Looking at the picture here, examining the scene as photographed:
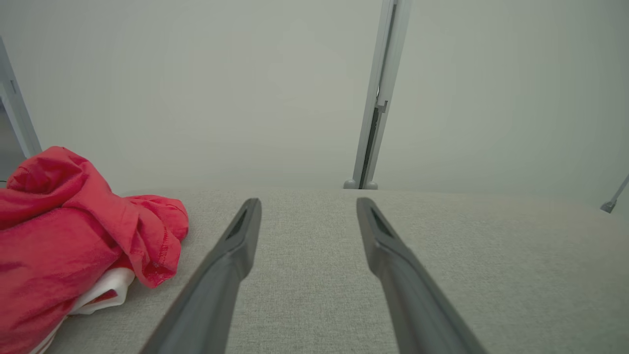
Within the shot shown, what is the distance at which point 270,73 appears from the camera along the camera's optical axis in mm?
670

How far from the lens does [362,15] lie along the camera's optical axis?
61.9 cm

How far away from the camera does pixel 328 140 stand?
773 millimetres

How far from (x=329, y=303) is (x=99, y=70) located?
83.8 cm

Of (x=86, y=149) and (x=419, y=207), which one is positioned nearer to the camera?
(x=419, y=207)

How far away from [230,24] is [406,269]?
2.428 ft

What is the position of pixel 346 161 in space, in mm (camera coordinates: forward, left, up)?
(812, -107, 91)

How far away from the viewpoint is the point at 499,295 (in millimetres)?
263

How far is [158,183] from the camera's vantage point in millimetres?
797

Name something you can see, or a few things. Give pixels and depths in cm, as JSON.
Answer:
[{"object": "garment", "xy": [64, 235], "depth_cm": 18.7}]

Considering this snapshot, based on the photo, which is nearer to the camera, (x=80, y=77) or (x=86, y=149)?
(x=80, y=77)

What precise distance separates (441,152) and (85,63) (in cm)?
108.8

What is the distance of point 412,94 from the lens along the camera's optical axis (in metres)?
0.714

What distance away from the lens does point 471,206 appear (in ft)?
1.513

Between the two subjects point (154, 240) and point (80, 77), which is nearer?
point (154, 240)

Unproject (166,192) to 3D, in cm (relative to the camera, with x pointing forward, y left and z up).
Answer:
(44.1, 27.5, -0.8)

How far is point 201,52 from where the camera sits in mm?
633

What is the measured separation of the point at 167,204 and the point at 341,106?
568 millimetres
